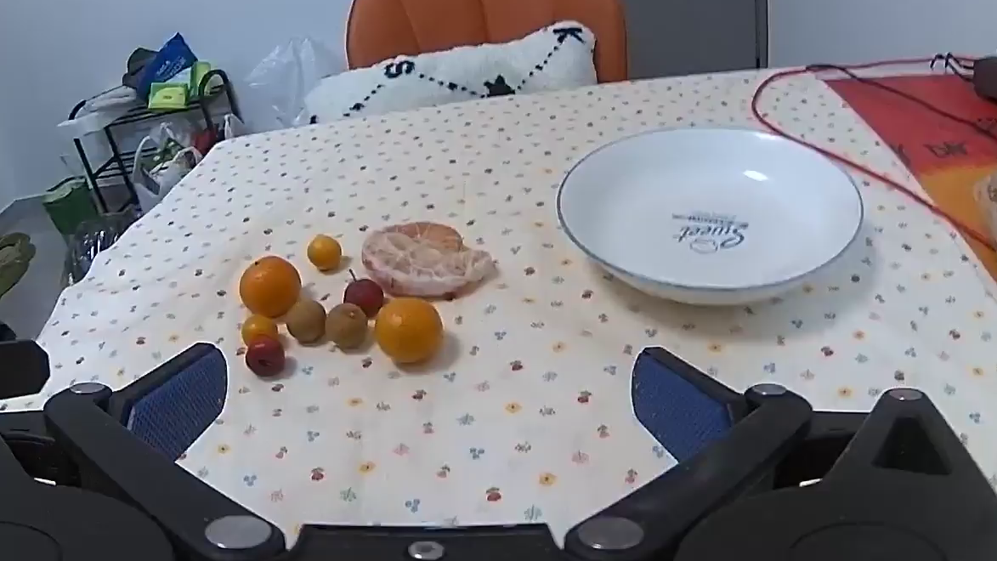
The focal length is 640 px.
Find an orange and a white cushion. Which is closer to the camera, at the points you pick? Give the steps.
Orange: pixel (410, 329), depth ≈ 34.7 cm
White cushion: pixel (546, 60), depth ≈ 99.1 cm
Depths: 34.7 < 99.1
Closer to the camera: orange
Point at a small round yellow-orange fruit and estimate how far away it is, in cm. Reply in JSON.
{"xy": [325, 252], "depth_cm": 45.5}
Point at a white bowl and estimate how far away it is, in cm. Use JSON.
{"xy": [693, 214], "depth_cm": 42.2}
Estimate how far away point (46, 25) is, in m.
2.161
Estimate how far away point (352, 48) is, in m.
1.041
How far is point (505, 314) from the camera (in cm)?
38.0
